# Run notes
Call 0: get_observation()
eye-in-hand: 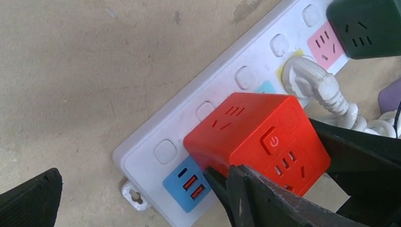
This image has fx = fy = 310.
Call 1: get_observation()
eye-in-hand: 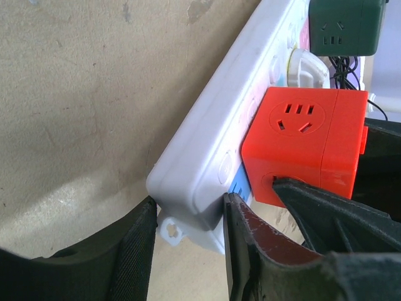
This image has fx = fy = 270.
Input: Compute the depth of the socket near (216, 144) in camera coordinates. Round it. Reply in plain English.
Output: 13 centimeters or so.
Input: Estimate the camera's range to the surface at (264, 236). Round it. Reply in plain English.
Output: Around 9 centimeters.
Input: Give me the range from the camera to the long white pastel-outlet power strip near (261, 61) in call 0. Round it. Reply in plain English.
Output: I'd estimate 25 centimeters.
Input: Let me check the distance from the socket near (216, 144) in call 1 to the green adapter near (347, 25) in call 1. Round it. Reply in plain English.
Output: Close to 19 centimeters.
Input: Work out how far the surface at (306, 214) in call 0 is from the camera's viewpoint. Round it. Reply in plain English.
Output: 9 centimeters, roughly.
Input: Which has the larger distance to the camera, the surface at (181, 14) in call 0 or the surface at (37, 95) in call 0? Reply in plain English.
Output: The surface at (181, 14) in call 0 is further.
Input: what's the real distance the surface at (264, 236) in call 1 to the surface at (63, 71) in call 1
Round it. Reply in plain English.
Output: Roughly 13 centimeters in a straight line.
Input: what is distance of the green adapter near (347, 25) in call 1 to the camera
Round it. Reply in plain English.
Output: I'd estimate 23 centimeters.
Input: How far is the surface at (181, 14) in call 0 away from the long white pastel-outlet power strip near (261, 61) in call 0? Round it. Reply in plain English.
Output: 7 centimeters
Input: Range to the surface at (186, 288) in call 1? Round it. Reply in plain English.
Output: Depth: 26 centimeters.
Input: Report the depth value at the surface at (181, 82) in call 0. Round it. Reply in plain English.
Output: Depth: 25 centimeters.
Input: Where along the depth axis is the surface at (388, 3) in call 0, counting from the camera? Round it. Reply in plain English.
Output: 24 centimeters or so.
